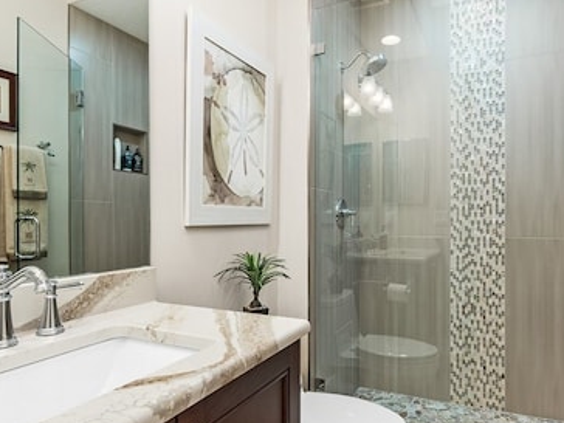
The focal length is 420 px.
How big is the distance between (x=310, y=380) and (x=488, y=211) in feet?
4.28

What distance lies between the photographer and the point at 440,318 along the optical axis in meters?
2.11

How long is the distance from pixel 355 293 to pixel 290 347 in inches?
50.9

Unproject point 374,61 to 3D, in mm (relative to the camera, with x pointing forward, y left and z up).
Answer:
(2182, -486, 776)

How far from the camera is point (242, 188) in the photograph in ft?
6.08

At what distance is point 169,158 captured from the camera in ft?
4.90

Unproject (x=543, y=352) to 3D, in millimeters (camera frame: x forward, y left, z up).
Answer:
(2148, -1417, -763)

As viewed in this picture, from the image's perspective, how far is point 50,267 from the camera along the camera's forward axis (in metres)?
1.11

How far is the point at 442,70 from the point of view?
2.14 m

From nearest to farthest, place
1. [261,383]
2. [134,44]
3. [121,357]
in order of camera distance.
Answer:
[261,383] → [121,357] → [134,44]

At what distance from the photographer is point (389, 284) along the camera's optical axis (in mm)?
2174

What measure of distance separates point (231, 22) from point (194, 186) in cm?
76

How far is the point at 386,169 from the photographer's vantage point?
2171 millimetres

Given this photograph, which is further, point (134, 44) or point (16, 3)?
point (134, 44)

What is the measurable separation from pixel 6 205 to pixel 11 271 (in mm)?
153

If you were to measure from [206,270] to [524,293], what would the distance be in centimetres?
171

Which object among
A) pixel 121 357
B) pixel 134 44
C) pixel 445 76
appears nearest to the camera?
pixel 121 357

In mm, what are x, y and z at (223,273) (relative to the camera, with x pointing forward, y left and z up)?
(1746, 232, -258)

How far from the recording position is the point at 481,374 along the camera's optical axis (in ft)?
7.20

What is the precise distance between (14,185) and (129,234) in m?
0.36

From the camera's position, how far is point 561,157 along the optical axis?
2.13 metres

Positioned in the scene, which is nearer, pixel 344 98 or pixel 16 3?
pixel 16 3

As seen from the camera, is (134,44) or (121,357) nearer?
(121,357)
